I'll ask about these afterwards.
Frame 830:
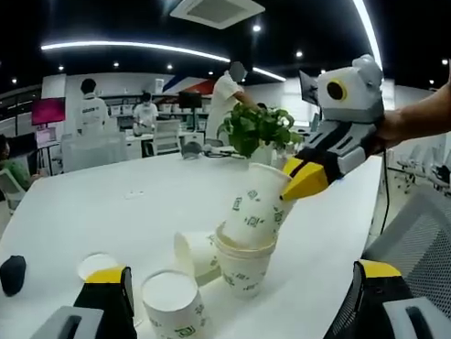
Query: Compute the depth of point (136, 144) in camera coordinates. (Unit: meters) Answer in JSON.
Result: {"answer_m": 2.76}
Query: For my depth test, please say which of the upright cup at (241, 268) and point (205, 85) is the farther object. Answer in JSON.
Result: {"answer": "point (205, 85)"}
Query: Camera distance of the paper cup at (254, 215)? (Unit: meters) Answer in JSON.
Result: {"answer_m": 0.18}
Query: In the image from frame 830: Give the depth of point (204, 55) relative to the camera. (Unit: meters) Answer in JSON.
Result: {"answer_m": 4.04}
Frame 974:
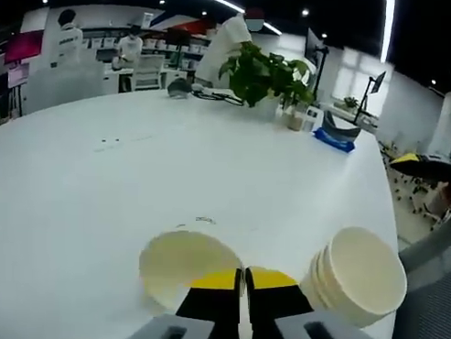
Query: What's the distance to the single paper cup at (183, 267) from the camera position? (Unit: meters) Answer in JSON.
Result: {"answer_m": 0.12}
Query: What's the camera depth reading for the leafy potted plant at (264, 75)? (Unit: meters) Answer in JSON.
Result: {"answer_m": 0.61}
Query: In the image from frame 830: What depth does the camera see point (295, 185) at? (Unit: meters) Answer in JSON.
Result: {"answer_m": 0.17}
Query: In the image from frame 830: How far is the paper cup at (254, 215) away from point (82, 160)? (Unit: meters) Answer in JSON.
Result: {"answer_m": 1.15}
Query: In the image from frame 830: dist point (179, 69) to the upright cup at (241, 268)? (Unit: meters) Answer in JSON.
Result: {"answer_m": 6.32}
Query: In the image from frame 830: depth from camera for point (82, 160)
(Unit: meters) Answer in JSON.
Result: {"answer_m": 0.91}
